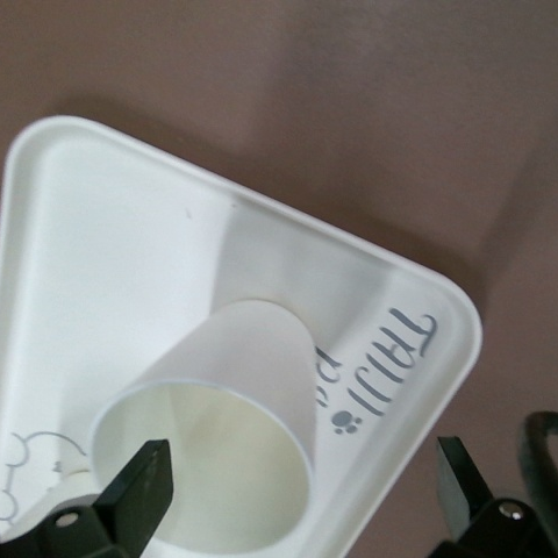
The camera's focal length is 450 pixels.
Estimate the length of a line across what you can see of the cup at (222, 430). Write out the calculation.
Actual size ≈ 7.3 cm
Opposite edges: (160, 358), (299, 519)
Apparent size = √((299 - 160)² + (519 - 358)²) = 213 px
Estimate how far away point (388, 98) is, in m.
0.18
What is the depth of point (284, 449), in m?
0.18
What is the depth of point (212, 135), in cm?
19.1
